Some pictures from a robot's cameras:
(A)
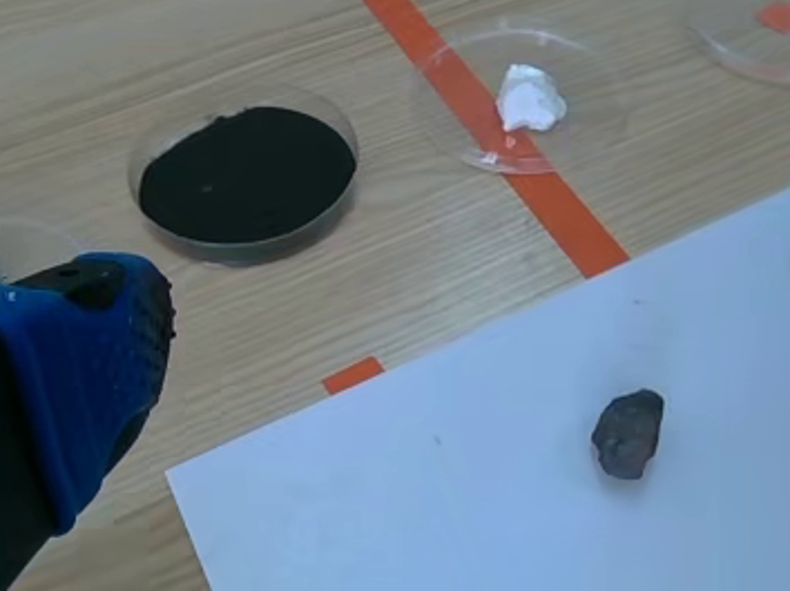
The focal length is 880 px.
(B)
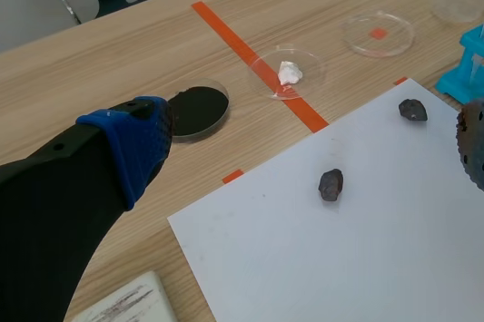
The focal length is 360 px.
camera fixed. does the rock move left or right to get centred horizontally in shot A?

left

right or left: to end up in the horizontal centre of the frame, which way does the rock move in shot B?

left

